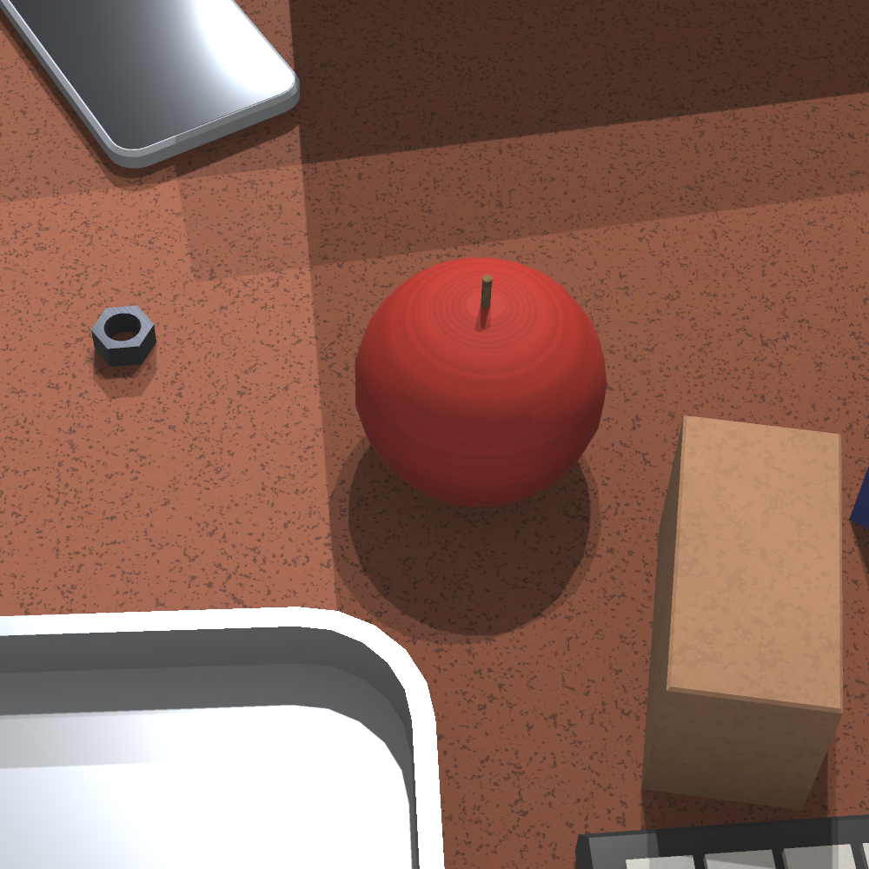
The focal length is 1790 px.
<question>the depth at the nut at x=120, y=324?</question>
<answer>54 centimeters</answer>
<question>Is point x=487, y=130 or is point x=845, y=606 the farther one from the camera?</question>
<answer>point x=487, y=130</answer>
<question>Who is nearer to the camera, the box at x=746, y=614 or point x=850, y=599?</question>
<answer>the box at x=746, y=614</answer>
